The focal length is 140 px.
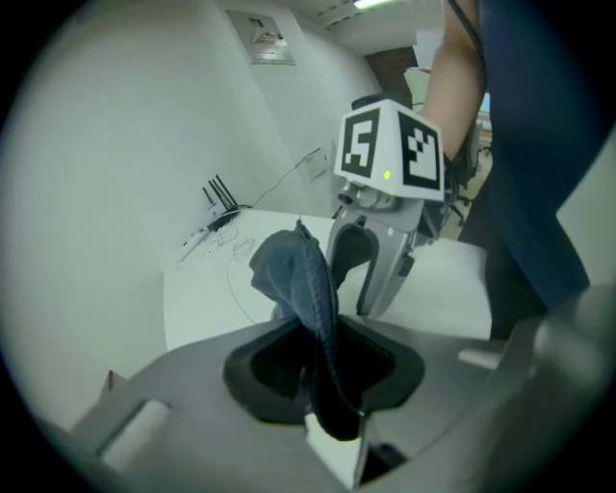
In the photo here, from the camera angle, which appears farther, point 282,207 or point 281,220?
point 282,207

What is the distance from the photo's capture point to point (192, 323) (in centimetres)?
30.2

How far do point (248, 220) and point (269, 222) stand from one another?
16.3 cm

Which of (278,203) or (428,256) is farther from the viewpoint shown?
(278,203)

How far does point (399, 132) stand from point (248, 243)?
19.37 inches

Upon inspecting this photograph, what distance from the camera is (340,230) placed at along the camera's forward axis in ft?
0.58

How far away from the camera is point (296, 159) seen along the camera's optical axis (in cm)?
101.8

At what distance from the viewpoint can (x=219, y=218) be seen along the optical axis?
25.56 inches

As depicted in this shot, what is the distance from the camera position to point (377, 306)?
0.12m

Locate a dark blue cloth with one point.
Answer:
[295,279]

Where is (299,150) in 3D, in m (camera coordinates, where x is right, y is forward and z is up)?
(-0.108, 1.010, 0.735)

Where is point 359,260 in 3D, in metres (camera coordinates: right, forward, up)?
(0.063, 0.195, -0.022)

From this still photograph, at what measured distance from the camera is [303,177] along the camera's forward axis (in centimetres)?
111.8

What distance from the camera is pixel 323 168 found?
4.095 feet

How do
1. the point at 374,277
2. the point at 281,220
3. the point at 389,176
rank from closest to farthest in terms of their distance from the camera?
the point at 389,176 → the point at 374,277 → the point at 281,220

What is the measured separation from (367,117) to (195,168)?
98.8 cm

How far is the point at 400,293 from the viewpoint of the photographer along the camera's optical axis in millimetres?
205

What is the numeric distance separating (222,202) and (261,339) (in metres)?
0.77
